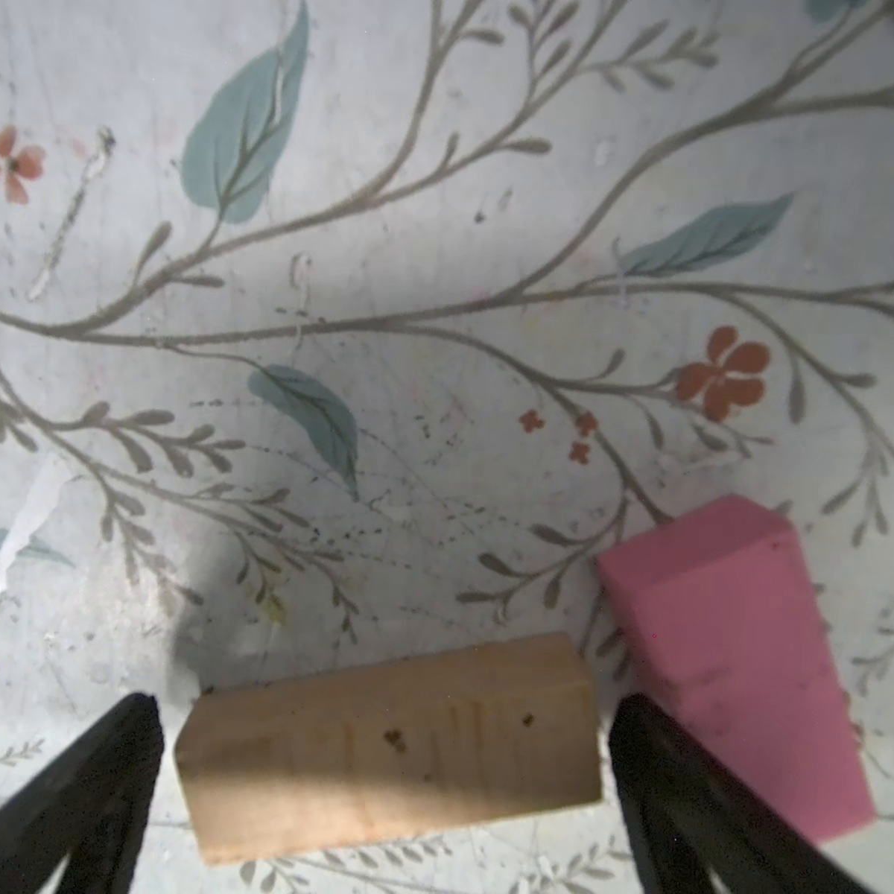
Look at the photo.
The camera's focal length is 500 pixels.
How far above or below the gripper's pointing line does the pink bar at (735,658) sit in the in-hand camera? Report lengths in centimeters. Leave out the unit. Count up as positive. +1.8
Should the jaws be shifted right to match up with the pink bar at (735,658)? yes
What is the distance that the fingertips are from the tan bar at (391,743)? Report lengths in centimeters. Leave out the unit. 0.6
